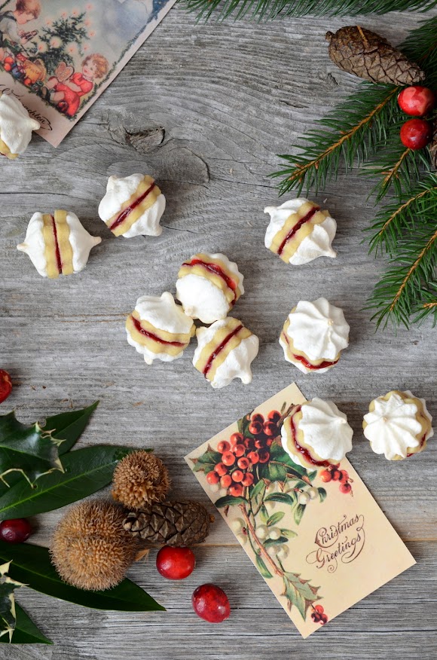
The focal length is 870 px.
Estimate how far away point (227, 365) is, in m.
0.503
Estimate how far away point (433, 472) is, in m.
0.525
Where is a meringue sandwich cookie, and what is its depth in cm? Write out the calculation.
Location: (57, 243)
Edges: (25, 236), (90, 251)
Span in pixels = √((90 - 25)² + (251 - 236)²) = 67 px
Actual span ≈ 3.8 cm
Distance from the camera = focal length · actual span / span in pixels = 870 · 3.8 / 67 = 49.3 cm
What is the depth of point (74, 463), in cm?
52.5
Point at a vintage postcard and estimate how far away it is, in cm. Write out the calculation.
Location: (298, 517)
Edges: (224, 432), (364, 597)
Span in pixels = √((364 - 224)² + (597 - 432)²) = 216 px
Actual span ≈ 13.1 cm
Distance from the camera = focal length · actual span / span in pixels = 870 · 13.1 / 216 = 52.8 cm
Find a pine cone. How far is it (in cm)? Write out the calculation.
Location: (371, 57)
Edges: (326, 37), (422, 80)
Span in pixels = √((422 - 326)² + (80 - 37)²) = 105 px
Actual span ≈ 5.6 cm
Distance from the camera = focal length · actual span / span in pixels = 870 · 5.6 / 105 = 46.4 cm
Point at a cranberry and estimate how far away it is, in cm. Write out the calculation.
Location: (211, 603)
Edges: (197, 588), (225, 618)
Span in pixels = √((225 - 197)² + (618 - 588)²) = 41 px
Actual span ≈ 2.5 cm
Distance from the camera = focal length · actual span / span in pixels = 870 · 2.5 / 41 = 53.0 cm
